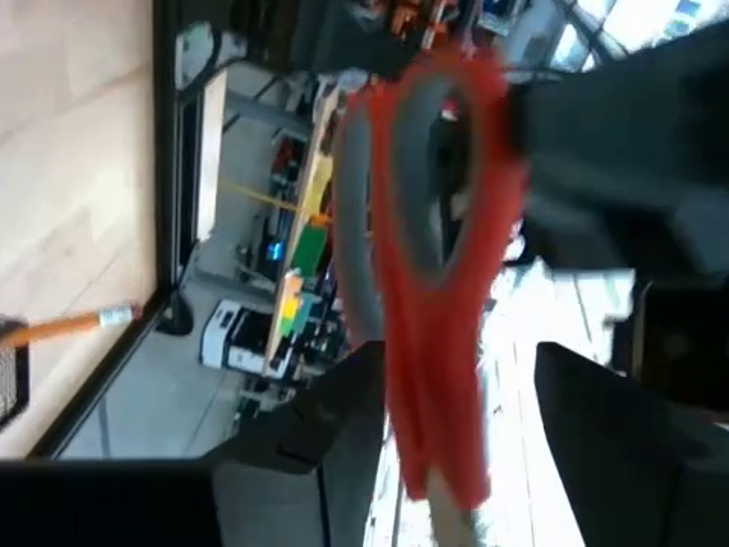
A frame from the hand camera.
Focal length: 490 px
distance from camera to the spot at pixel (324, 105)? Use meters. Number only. 2.084
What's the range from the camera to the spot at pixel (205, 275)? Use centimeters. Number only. 297.3
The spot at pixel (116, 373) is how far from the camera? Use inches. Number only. 22.3
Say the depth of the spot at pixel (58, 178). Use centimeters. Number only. 39.3
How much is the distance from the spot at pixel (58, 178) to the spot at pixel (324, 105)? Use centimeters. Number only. 180.6
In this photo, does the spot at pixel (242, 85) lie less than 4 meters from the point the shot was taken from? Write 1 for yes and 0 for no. 1
